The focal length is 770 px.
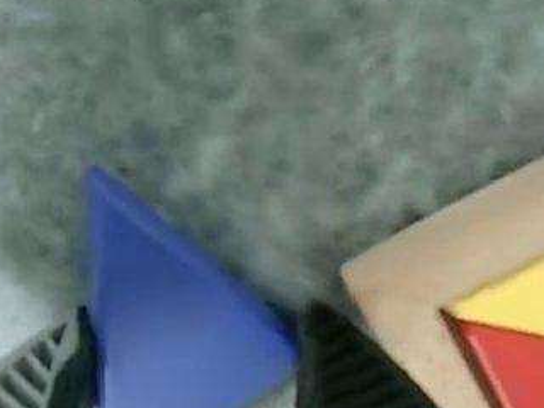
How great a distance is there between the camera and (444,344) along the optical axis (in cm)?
12.2

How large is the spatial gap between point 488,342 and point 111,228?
59mm

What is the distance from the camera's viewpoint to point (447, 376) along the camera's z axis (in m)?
0.125

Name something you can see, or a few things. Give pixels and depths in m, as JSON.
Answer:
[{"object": "blue triangle", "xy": [157, 310], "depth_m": 0.121}, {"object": "wooden tray", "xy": [403, 288], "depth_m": 0.119}]

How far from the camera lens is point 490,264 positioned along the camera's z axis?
117 mm

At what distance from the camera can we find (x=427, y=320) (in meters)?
0.121

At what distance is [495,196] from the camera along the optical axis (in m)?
0.117

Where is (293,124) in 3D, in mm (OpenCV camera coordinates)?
(3, -12, 120)

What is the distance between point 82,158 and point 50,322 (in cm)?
3.3

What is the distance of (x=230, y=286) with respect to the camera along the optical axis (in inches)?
4.87

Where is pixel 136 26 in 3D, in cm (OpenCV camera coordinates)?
(-1.9, -2.6, 11.1)

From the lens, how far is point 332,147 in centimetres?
12.2

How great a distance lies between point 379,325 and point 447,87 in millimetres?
37

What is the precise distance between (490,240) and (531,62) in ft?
0.088

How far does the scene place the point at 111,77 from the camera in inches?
4.49
